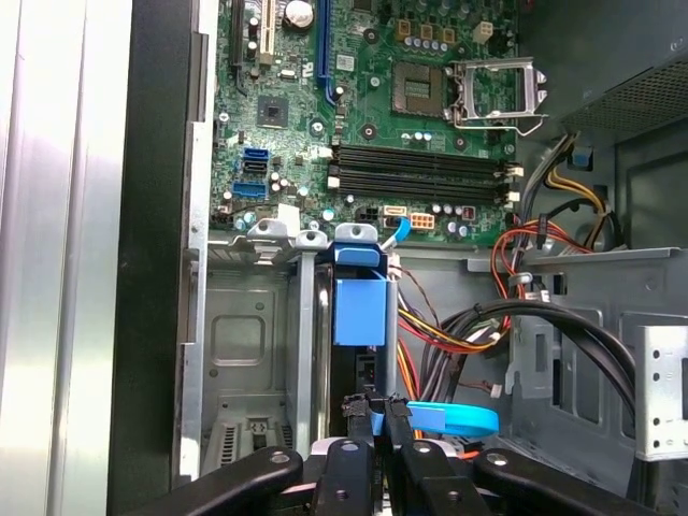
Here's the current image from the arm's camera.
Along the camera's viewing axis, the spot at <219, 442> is 10.2 in out.
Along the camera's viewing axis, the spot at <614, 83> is 10.5 in out.
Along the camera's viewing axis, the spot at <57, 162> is 11.5 in out.
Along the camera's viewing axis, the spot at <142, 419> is 5.3 in out.
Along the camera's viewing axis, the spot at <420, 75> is 13.2 in out.
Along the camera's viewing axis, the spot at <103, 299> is 11.6 in out.
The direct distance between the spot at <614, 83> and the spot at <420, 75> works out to 5.3 in.
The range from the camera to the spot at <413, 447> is 4.6 in.
